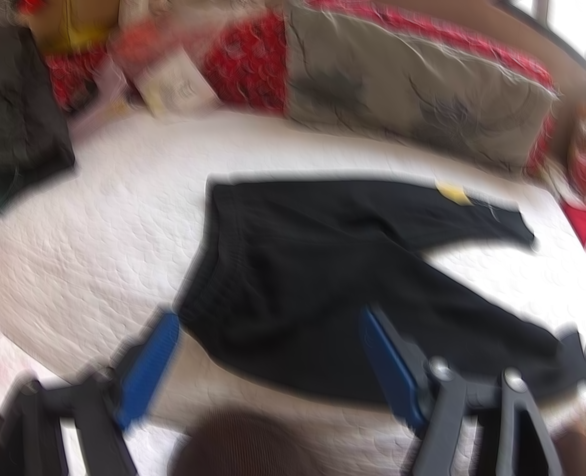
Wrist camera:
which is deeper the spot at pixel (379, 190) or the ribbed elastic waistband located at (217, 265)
spot at pixel (379, 190)
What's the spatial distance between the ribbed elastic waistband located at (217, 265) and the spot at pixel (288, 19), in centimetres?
49.4
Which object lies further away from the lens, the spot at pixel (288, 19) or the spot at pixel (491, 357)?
spot at pixel (288, 19)
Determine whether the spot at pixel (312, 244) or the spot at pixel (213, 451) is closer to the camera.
spot at pixel (213, 451)
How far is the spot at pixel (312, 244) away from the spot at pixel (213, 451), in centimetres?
21.8
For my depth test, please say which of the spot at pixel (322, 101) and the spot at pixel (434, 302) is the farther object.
spot at pixel (322, 101)
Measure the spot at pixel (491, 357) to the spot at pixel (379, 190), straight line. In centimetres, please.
27.1
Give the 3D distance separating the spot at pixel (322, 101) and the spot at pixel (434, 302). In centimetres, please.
46.5
